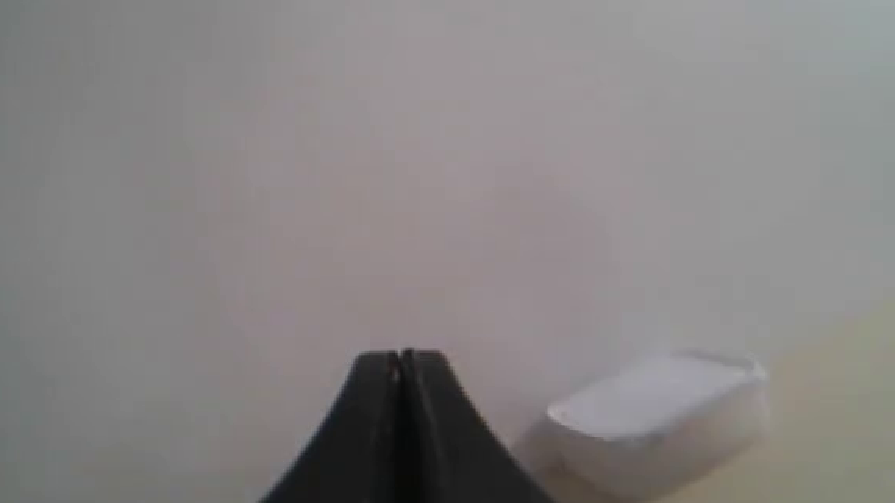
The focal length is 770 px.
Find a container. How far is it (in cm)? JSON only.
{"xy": [647, 428], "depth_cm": 66.6}
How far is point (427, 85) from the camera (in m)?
0.72
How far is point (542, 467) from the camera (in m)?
0.77
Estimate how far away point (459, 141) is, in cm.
73.1
